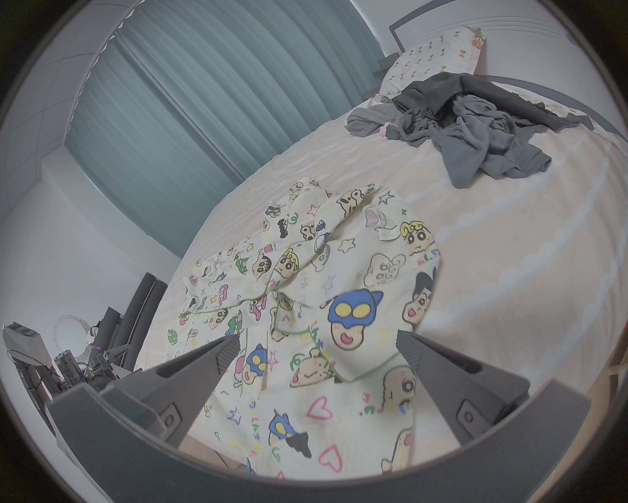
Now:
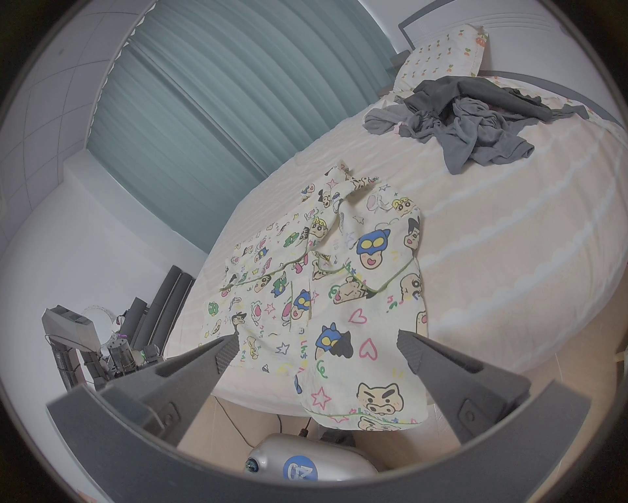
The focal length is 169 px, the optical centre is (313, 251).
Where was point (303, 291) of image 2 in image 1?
[259, 346]
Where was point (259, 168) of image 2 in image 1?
[236, 171]
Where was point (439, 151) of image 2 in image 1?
[437, 158]
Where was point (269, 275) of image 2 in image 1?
[225, 309]
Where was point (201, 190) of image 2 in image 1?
[176, 193]
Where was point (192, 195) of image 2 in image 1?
[167, 198]
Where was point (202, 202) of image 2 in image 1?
[177, 206]
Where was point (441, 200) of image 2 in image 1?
[445, 226]
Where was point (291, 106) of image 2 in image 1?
[271, 107]
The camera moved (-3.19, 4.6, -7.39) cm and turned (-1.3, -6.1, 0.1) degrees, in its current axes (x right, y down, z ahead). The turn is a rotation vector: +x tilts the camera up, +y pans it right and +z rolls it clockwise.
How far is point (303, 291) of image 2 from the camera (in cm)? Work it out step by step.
Same point in image 1: (259, 346)
Lens distortion: too large to triangulate
Depth by eye ≈ 28.1 cm
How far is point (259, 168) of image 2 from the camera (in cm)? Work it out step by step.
Same point in image 1: (236, 171)
Lens distortion: too large to triangulate
Depth by eye ≈ 155.3 cm
